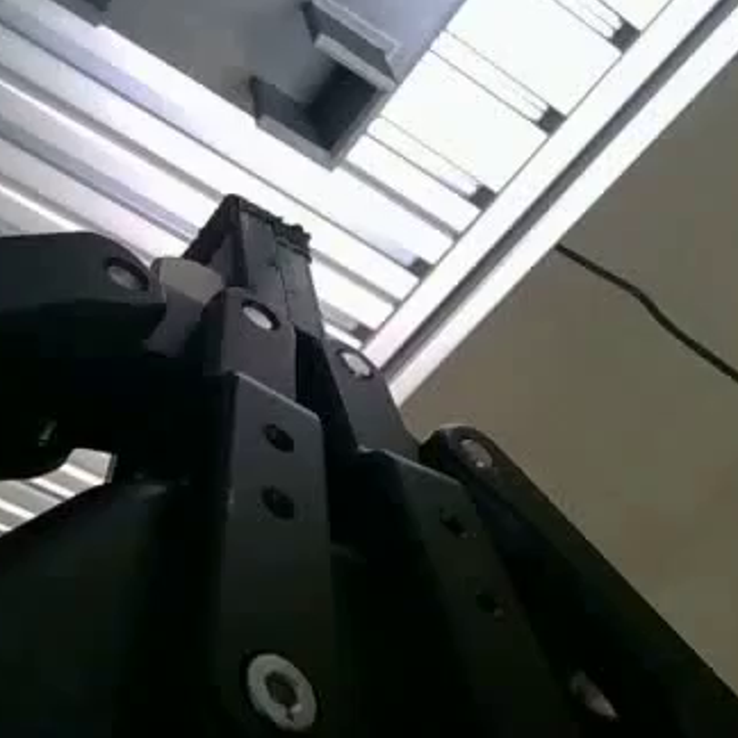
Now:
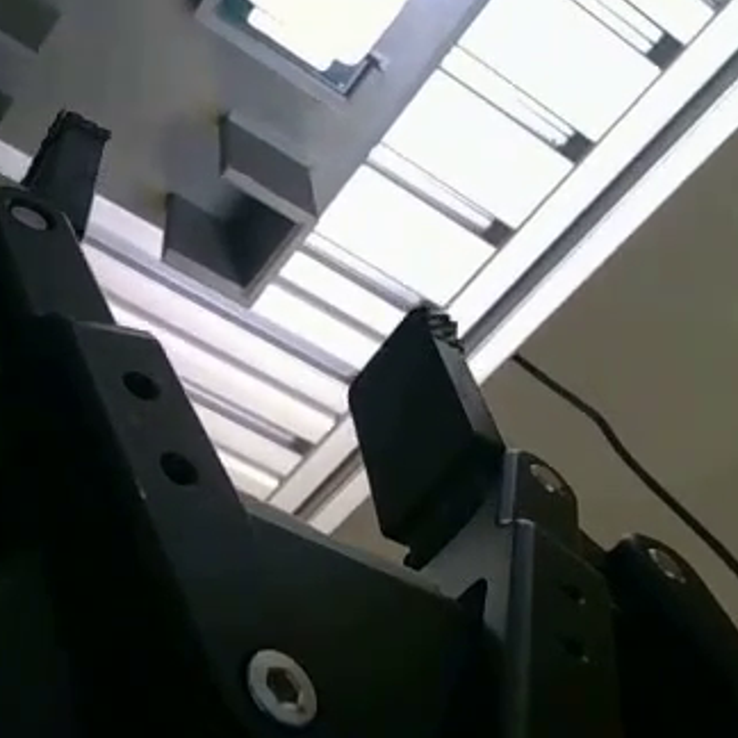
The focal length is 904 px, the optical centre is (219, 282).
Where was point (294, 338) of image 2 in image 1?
[359, 225]
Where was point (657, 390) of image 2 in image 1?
[664, 364]
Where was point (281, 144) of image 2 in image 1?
[358, 27]
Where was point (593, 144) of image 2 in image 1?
[639, 33]
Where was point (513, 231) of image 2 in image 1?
[564, 117]
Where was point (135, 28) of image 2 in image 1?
out of view
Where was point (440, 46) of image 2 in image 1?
out of view
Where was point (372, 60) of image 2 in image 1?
out of view
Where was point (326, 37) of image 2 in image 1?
out of view
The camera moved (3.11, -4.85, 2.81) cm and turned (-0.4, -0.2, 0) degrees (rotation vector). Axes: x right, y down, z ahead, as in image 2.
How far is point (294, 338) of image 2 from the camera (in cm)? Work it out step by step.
In image 1: (359, 225)
Lens distortion: small
Without the rotation = (359, 225) rotated by (0.4, 0.2, 0) degrees = (362, 219)
Disparity in y = 219 − 338 = -119 px
Pixels from centre = 219 − 282 = -63 px
Depth = (focal length × move down − pixels from centre × move ahead) / disparity = (904 × (-4.85) − (-63) × 2.81) / (-119) = (-4384.4 − (-177.03)) / (-119) = -4207.37 / (-119) = 35.4 cm
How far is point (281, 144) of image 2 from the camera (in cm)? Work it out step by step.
In image 1: (358, 27)
Lens distortion: small
Without the rotation = (358, 27) rotated by (0.4, 0.2, 0) degrees = (362, 20)
Disparity in y = 20 − 144 = -124 px
Pixels from centre = 20 − 282 = -262 px
Depth = (focal length × move down − pixels from centre × move ahead) / disparity = (904 × (-4.85) − (-262) × 2.81) / (-124) = (-4384.4 − (-736.22)) / (-124) = -3648.18 / (-124) = 29.4 cm
